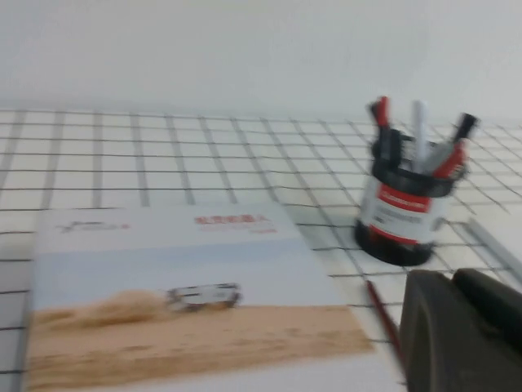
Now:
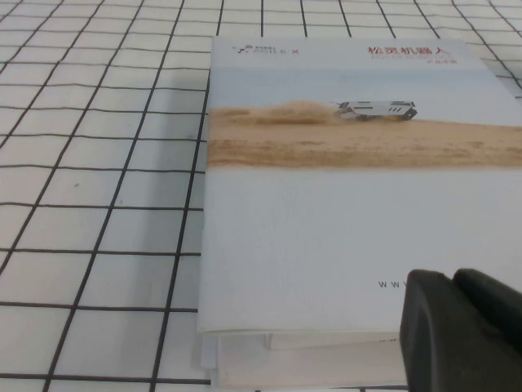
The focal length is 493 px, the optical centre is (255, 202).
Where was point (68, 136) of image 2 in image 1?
out of view
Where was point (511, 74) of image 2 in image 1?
[328, 222]
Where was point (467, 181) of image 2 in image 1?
[285, 379]
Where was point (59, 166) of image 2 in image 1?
out of view
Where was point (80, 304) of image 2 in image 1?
out of view
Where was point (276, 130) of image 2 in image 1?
[102, 335]
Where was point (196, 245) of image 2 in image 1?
out of view
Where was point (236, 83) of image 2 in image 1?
[61, 274]
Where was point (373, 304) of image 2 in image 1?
out of view
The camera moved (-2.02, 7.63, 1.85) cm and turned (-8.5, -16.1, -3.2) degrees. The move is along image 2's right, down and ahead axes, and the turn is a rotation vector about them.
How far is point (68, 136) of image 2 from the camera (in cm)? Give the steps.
In image 1: out of view, so can't triangulate
Estimated depth: about 39.3 cm
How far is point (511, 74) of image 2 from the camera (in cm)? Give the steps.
In image 1: (328, 222)
Lens distortion: small
With the camera's turn undone = (328, 222) rotated by (8.5, 16.1, 3.2) degrees = (482, 155)
Parallax in y = 155 - 74 = 81 px
Pixels from centre = 155 - 202 = -47 px
Depth = (focal length * move down - pixels from centre * move ahead) / parallax = (493 * 7.63 - (-47) * 1.85) / 81 = (3761.59 - (-86.95)) / 81 = 3848.54 / 81 = 47.5 cm
